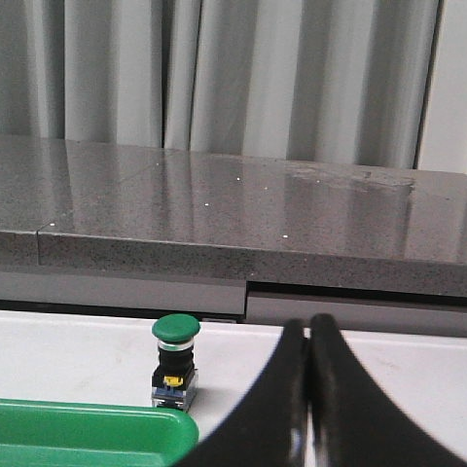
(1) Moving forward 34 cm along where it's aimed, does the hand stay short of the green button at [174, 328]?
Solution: no
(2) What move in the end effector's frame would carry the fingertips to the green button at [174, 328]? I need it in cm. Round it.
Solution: left 11, down 15 and forward 24
